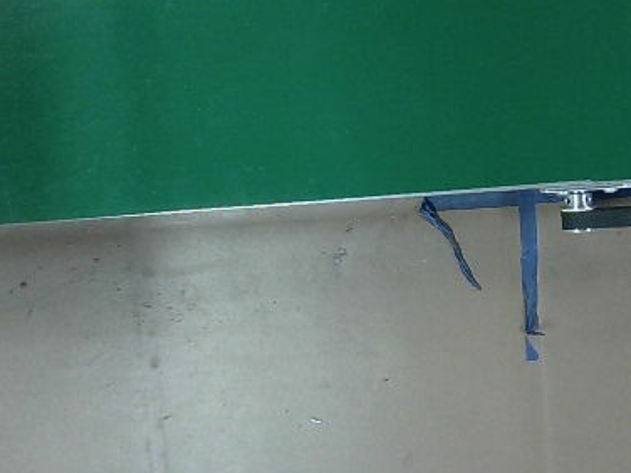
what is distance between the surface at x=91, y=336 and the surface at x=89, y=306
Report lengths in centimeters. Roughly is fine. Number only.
2

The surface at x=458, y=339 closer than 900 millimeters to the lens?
Yes

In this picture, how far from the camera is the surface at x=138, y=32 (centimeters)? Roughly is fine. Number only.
43

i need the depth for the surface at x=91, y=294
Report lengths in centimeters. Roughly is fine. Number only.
53

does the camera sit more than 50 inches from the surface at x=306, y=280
No

